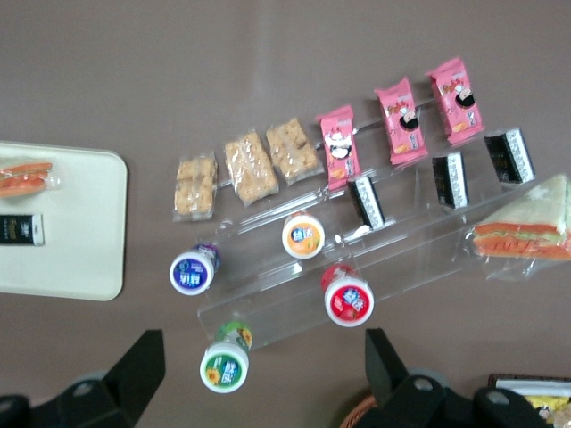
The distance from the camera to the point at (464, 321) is 63 cm.
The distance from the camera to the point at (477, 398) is 9 cm.
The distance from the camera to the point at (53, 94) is 59 cm.
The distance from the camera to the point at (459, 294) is 63 cm.
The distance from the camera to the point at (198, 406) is 65 cm.
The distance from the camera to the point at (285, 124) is 57 cm.
